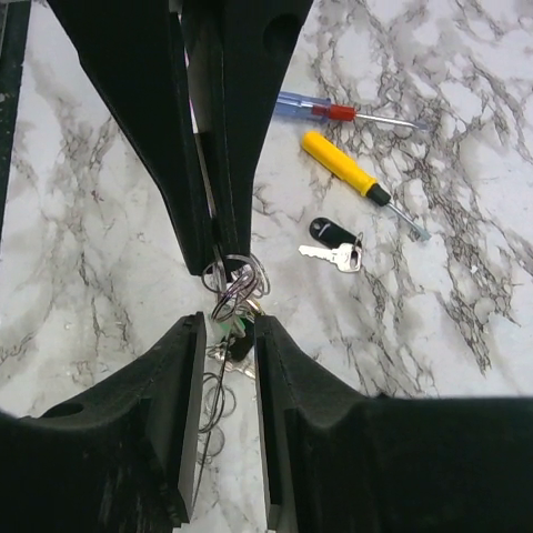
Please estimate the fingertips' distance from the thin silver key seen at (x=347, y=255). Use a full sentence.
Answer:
Measured at the fingertips, my distance to the thin silver key seen at (x=347, y=255) is 0.243 metres.
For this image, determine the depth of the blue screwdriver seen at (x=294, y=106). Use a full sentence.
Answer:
Along the camera's viewing axis, the blue screwdriver seen at (x=294, y=106) is 0.417 metres out.
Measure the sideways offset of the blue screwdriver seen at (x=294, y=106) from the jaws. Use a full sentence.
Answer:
Compared with the fingertips, the blue screwdriver seen at (x=294, y=106) sits off to the side by 0.055 metres right.
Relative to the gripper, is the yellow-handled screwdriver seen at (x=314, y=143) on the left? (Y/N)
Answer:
N
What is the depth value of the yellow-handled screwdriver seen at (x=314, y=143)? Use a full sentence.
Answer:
The distance between the lens and the yellow-handled screwdriver seen at (x=314, y=143) is 0.405 metres.
